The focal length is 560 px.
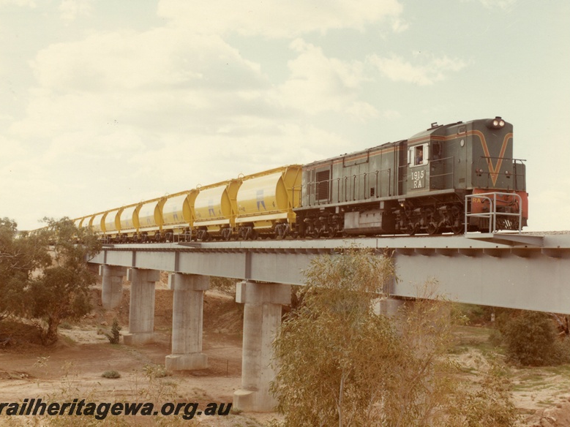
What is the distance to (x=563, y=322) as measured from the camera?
49614mm

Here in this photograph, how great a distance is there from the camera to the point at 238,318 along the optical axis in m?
61.0

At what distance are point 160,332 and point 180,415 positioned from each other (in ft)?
149

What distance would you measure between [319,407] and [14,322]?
41.1 metres

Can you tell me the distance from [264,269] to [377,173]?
737 cm

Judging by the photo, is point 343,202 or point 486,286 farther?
point 343,202

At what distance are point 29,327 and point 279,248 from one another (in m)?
31.3

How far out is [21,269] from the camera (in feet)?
144

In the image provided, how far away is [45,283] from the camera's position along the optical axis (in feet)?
144

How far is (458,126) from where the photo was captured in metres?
19.9

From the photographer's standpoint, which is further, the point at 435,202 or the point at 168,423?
the point at 435,202

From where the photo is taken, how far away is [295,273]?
2386cm

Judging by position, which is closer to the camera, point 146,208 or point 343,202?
point 343,202

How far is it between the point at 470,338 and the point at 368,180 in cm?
3242

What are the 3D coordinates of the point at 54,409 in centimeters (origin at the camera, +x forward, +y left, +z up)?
(1331, 550, -469)

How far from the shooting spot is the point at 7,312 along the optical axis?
43245mm

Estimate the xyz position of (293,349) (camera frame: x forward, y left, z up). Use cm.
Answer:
(1262, -20, -306)

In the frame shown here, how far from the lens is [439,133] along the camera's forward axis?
20.3 metres

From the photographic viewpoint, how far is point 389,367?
40.3 ft

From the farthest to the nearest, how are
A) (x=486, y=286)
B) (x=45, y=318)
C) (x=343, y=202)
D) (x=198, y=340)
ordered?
(x=45, y=318), (x=198, y=340), (x=343, y=202), (x=486, y=286)

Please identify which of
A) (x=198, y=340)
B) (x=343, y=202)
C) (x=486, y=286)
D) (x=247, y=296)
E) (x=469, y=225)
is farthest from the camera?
(x=198, y=340)

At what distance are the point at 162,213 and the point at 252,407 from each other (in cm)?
2265

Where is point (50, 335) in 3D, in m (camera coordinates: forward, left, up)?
(45.01, 18.89, -9.83)
